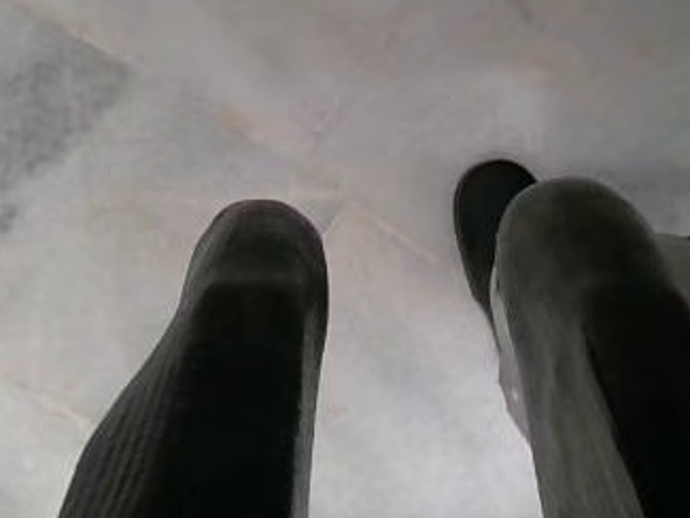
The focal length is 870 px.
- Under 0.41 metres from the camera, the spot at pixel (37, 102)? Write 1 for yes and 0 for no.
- 0
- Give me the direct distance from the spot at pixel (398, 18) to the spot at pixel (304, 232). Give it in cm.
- about 53.7 centimetres
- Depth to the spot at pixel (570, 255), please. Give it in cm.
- about 8.6 centimetres
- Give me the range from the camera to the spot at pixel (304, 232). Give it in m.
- about 0.100 metres
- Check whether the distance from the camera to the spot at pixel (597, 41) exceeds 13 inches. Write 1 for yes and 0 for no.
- 1
